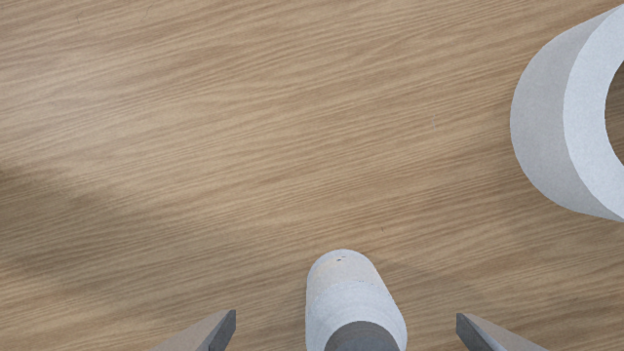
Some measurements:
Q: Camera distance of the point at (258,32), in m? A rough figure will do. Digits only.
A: 0.22
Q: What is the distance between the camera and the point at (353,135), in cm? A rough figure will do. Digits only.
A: 23
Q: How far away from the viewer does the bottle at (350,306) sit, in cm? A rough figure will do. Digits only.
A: 16
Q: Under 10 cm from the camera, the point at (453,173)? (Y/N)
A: N
